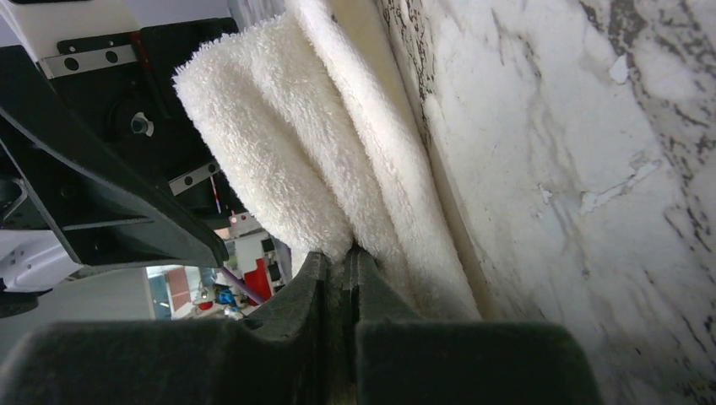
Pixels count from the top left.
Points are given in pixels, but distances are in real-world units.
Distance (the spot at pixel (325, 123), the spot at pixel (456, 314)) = 7.3 cm
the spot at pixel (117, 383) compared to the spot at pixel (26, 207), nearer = the spot at pixel (117, 383)
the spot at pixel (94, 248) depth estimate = 18.0 cm
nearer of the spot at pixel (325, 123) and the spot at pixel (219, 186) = the spot at pixel (325, 123)
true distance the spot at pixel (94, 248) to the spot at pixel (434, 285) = 16.9 cm
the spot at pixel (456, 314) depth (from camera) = 10.9 cm
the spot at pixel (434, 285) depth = 11.3 cm
